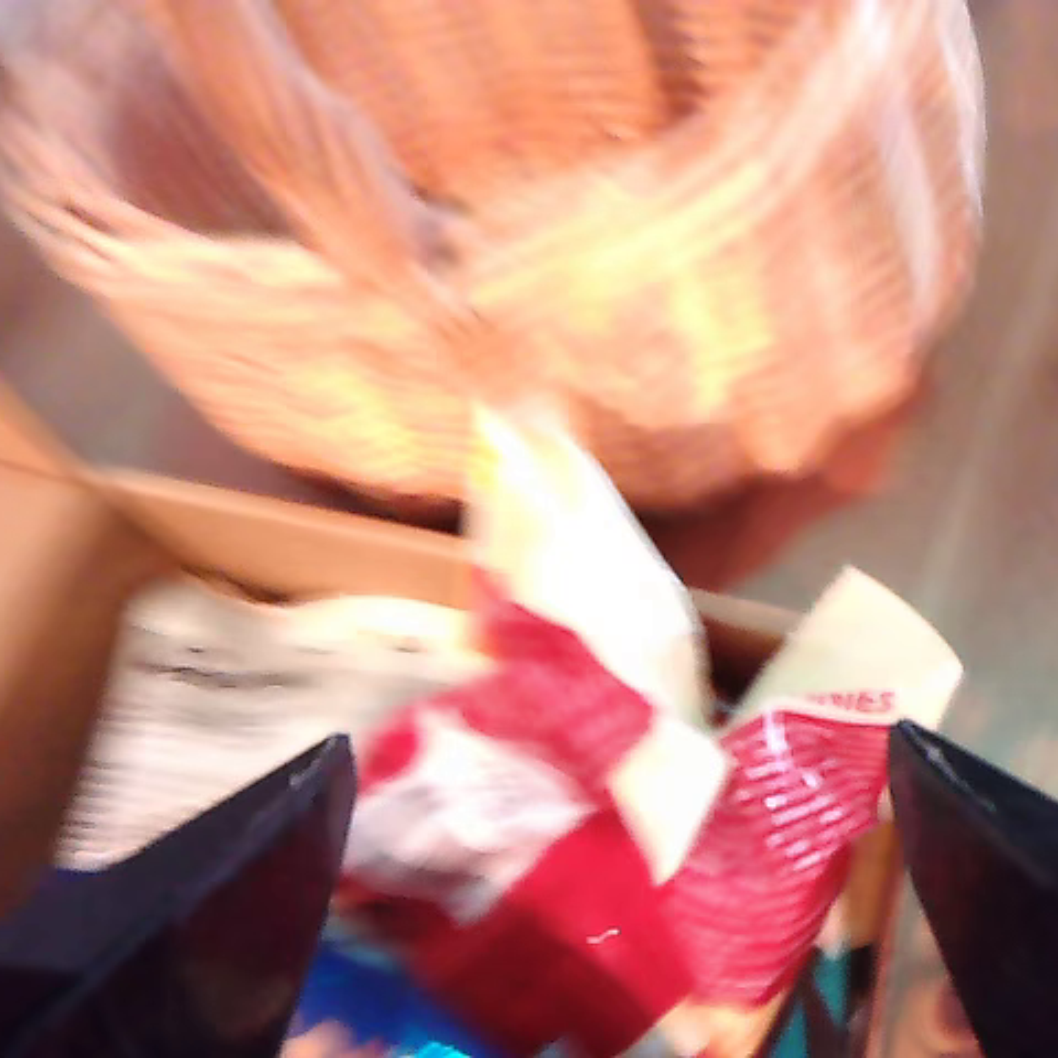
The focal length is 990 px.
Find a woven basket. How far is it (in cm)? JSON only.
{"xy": [684, 219], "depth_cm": 17.3}
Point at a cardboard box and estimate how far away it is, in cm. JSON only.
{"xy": [12, 552], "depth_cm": 23.8}
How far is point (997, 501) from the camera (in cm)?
26.1
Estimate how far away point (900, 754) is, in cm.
12.7
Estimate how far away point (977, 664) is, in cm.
24.3
